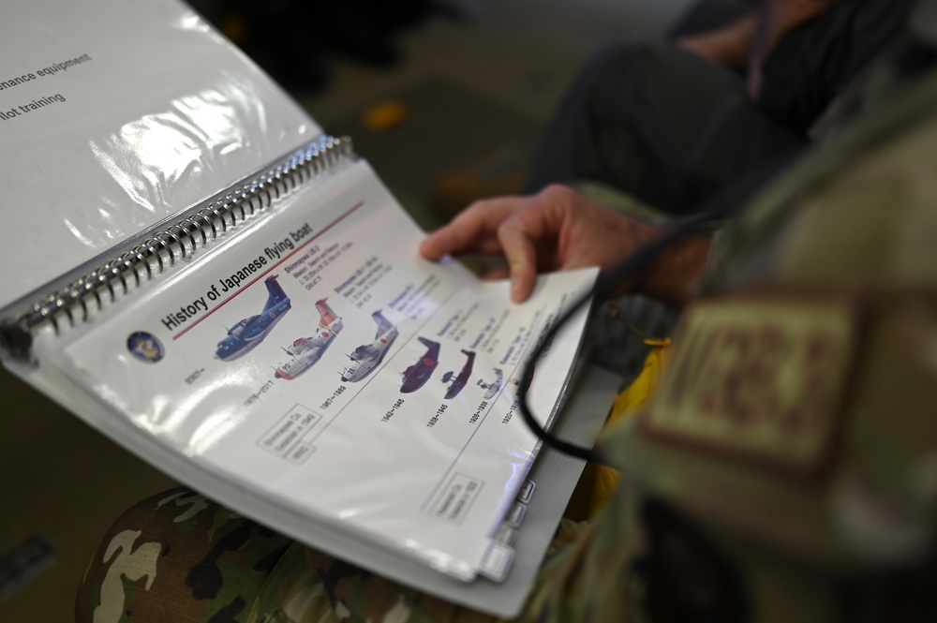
Query: Would you say the clear plastic page cover at <340, 372> is wider than 20 inches?
Result: No.
